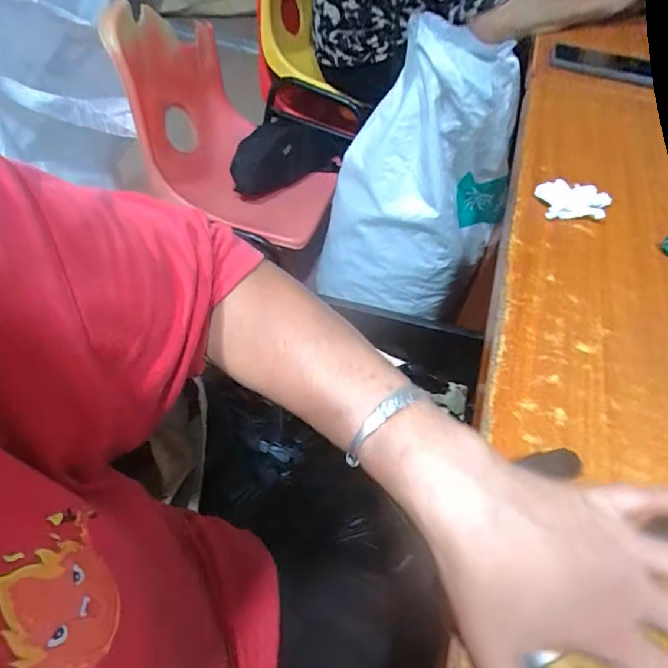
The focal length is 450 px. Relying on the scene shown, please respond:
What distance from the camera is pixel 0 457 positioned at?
0.163 metres

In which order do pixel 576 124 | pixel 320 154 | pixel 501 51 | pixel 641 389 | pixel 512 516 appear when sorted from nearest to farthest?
1. pixel 512 516
2. pixel 641 389
3. pixel 576 124
4. pixel 501 51
5. pixel 320 154

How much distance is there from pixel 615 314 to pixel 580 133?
320 mm

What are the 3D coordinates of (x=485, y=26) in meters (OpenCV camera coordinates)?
(0.266, -0.541, 0.782)

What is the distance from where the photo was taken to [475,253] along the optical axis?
85.1 cm

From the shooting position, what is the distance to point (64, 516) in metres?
0.185

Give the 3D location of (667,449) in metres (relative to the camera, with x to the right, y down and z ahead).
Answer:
(0.241, 0.083, 0.321)

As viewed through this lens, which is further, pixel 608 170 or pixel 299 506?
pixel 299 506

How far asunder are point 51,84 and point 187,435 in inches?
26.82

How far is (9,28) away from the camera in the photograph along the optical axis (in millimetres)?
643

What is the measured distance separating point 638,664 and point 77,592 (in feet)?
0.808

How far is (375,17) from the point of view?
0.880m

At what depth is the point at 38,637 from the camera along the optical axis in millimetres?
160

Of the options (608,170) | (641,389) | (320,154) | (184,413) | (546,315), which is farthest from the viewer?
(320,154)

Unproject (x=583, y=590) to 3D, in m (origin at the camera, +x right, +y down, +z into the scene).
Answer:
(0.116, 0.119, 0.207)

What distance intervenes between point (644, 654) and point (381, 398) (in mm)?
166

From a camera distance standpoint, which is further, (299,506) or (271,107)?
(271,107)

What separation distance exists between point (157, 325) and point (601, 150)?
0.594 m

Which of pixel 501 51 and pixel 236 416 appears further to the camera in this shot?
pixel 501 51

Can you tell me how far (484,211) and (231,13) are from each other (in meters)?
2.255

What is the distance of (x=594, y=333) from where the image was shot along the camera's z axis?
0.381m

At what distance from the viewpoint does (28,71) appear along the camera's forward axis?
0.728 m

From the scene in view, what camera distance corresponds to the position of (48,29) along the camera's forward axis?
2.325 feet
